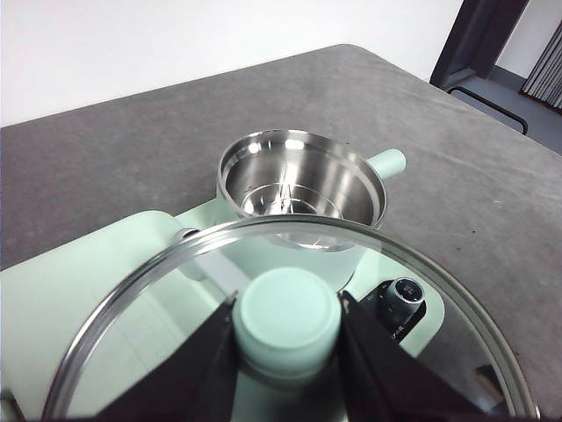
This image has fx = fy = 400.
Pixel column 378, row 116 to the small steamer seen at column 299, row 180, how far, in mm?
405

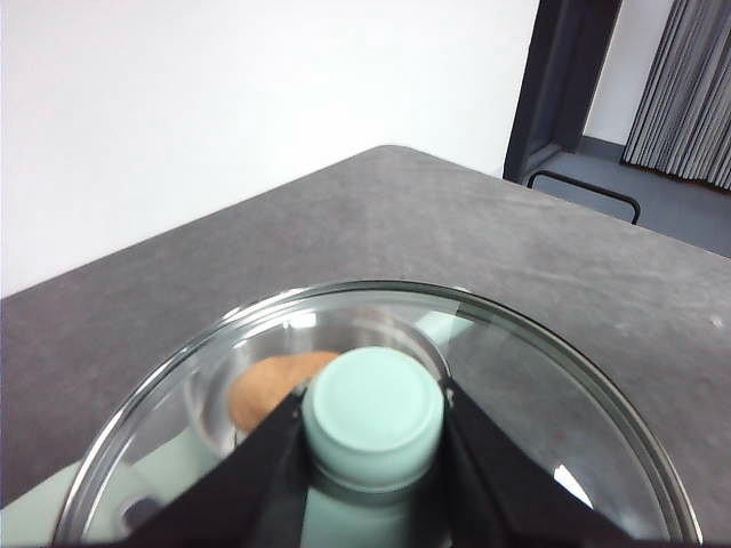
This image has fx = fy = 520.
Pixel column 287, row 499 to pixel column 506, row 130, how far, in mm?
1493

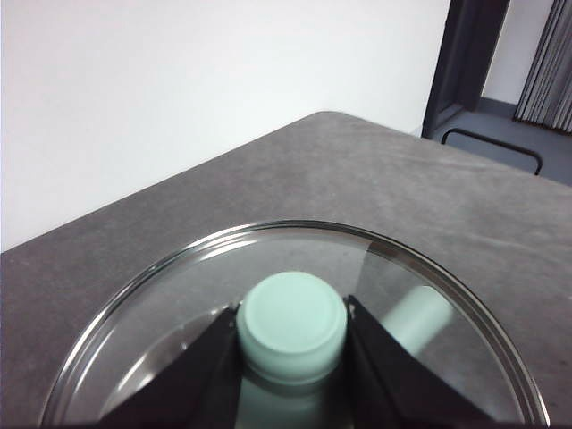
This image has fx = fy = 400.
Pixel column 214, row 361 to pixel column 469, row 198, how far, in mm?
593

